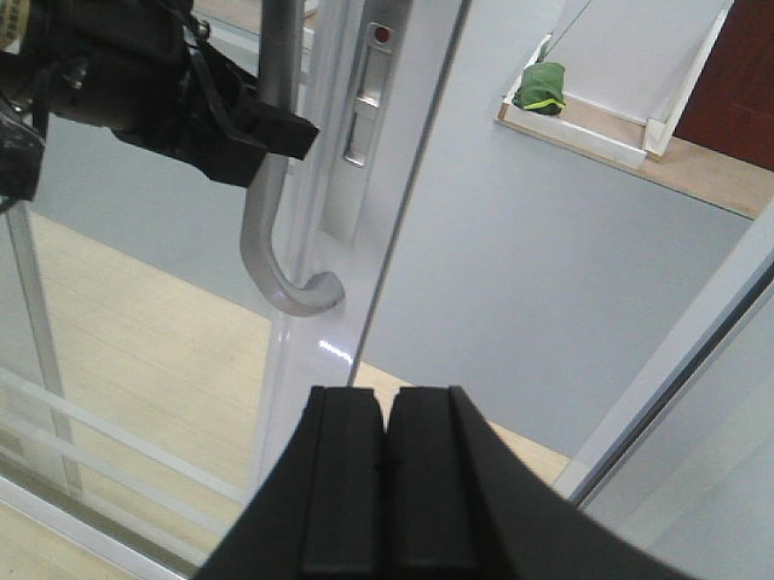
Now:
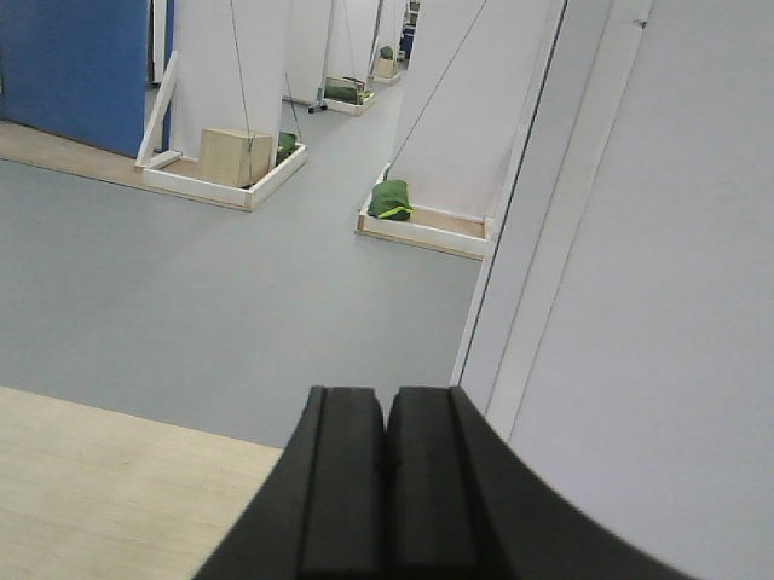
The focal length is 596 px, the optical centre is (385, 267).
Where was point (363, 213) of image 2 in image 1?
[507, 101]
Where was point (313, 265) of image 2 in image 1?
[443, 159]
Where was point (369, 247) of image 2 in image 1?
[507, 142]
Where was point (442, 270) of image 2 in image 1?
[584, 182]
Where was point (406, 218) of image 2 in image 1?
[556, 113]
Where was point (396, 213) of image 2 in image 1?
[545, 106]
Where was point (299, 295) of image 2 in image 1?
[422, 194]
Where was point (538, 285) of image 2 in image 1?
[732, 442]
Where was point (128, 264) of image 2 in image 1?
hidden
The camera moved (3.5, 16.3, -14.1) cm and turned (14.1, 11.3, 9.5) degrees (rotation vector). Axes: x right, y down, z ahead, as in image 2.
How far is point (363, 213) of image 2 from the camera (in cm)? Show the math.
In image 1: (507, 101)
Lens distortion: small
Corrected for the turn = (507, 101) rotated by (-14.1, -11.3, -9.5) degrees = (370, 246)
Disparity in y = 246 − 213 = 33 px
Pixels from centre = 246 − 267 = -21 px
Depth = (focal length × move down − pixels from centre × move ahead) / disparity = (596 × 16.3 − (-21) × (-14.1)) / 33 = (9714.8 − 296.1) / 33 = 9418.7 / 33 = 285.4 cm
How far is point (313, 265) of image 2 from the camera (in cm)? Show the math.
In image 1: (443, 159)
Lens distortion: small
Corrected for the turn = (443, 159) rotated by (-14.1, -11.3, -9.5) degrees = (319, 308)
Disparity in y = 308 − 265 = 43 px
Pixels from centre = 308 − 267 = 41 px
Depth = (focal length × move down − pixels from centre × move ahead) / disparity = (596 × 16.3 − 41 × (-14.1)) / 43 = (9714.8 − (-578.1)) / 43 = 10292.9 / 43 = 239.4 cm
